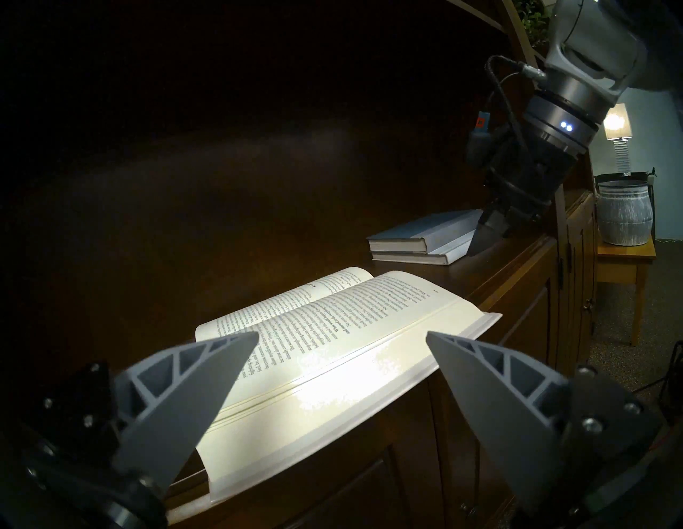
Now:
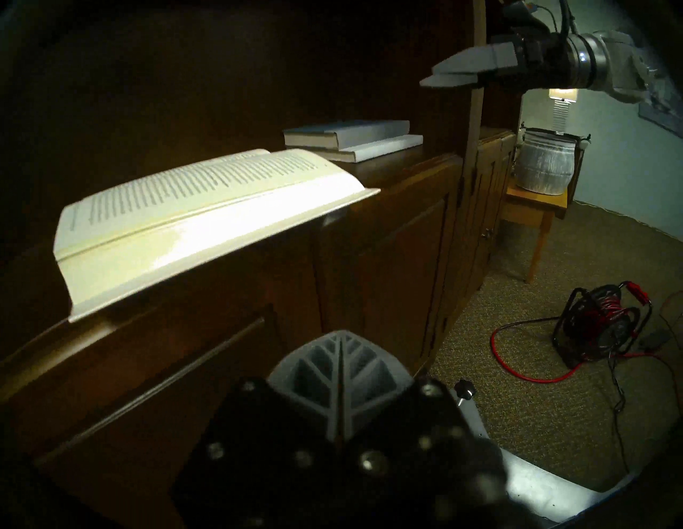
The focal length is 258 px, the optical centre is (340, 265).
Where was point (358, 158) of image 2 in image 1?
[449, 260]
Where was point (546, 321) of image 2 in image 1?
[655, 384]
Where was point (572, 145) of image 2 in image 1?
[645, 188]
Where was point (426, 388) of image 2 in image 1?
on the gripper
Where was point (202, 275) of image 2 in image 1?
hidden
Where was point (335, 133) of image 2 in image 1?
[422, 238]
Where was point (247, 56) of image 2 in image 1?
[329, 176]
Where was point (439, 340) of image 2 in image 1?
hidden
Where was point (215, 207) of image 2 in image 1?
[342, 362]
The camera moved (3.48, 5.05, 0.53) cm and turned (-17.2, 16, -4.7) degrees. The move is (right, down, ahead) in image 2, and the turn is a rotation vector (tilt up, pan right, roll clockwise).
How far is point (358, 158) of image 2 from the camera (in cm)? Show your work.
Same point in image 1: (449, 260)
Lens distortion: small
Corrected for the turn = (449, 260) rotated by (17.2, -16, 4.7) degrees = (377, 189)
Parallax in y = 189 - 158 = 31 px
Pixels from centre = 189 - 265 = -76 px
Depth = (focal length * move down - pixels from centre * move ahead) / parallax = (258 * 5.05 - (-76) * 0.53) / 31 = (1302.9 - (-40.28)) / 31 = 1343.18 / 31 = 43.3 cm
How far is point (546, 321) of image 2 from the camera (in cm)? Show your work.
Same point in image 1: (655, 384)
Lens distortion: too large to triangulate
Estimated depth: about 105.4 cm
